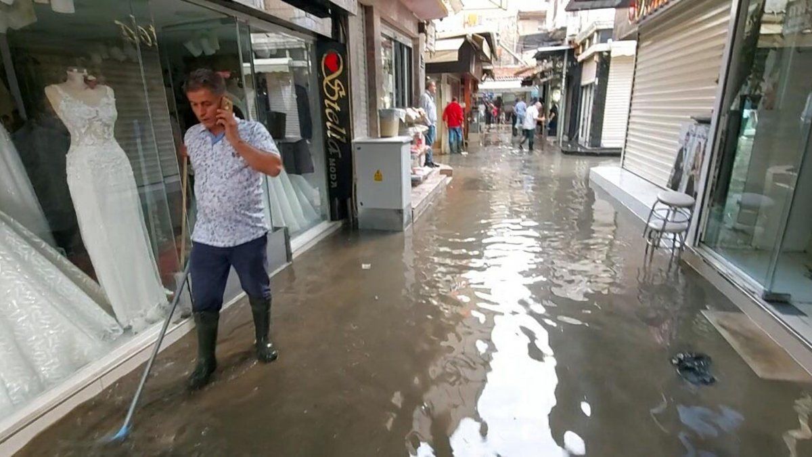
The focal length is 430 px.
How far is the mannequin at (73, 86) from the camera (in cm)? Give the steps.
Edges: (45, 92), (110, 88)
True span ~ 39.4 cm
Span in the image = sqrt((110 - 45)**2 + (92 - 88)**2) = 65 px
Depth = focal length * true span / span in the image = 430 * 39.4 / 65 = 260.6 cm
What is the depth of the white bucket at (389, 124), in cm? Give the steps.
Edges: (389, 108), (389, 137)
True span ~ 37.4 cm
Span in the image = 137 - 108 = 29 px
Depth = focal length * true span / span in the image = 430 * 37.4 / 29 = 554.6 cm
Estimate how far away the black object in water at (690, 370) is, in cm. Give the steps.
Edges: (671, 362), (711, 362)
True span ~ 23.8 cm
Span in the image = 711 - 671 = 40 px
Depth = focal length * true span / span in the image = 430 * 23.8 / 40 = 255.8 cm
